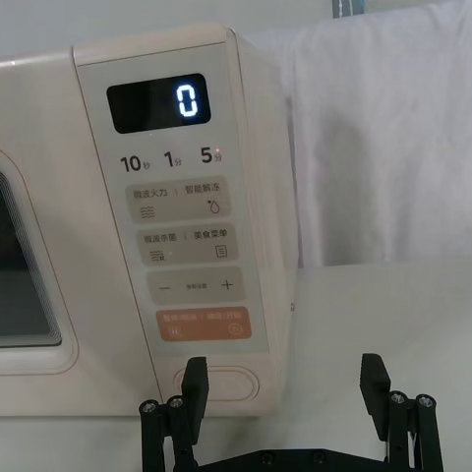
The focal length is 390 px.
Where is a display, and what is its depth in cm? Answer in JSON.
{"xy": [159, 103], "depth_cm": 19.4}
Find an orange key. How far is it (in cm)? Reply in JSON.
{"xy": [205, 323], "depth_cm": 23.7}
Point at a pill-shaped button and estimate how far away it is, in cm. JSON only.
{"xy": [222, 382], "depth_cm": 25.2}
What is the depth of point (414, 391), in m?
0.286
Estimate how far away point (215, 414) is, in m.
0.264
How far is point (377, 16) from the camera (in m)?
0.479
